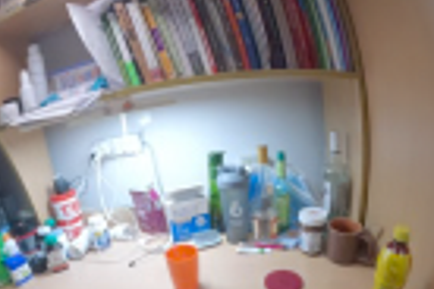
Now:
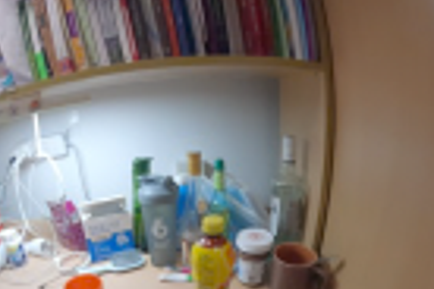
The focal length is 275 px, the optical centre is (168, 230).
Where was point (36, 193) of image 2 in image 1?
[116, 185]
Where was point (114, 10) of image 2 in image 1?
[192, 29]
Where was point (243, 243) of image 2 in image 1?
[305, 218]
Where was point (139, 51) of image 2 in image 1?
[217, 65]
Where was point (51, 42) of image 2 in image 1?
[142, 54]
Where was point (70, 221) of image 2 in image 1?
[153, 207]
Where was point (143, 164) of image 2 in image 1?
[217, 157]
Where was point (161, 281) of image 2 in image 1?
[238, 253]
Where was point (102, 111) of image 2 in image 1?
[172, 113]
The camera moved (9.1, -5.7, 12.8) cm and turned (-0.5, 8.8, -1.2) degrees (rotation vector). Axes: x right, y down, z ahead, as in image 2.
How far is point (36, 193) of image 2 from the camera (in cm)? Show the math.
In image 1: (116, 185)
Lens distortion: too large to triangulate
Estimated depth ≈ 91.5 cm
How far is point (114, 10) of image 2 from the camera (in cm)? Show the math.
In image 1: (192, 29)
Lens distortion: too large to triangulate
Estimated depth ≈ 38.9 cm
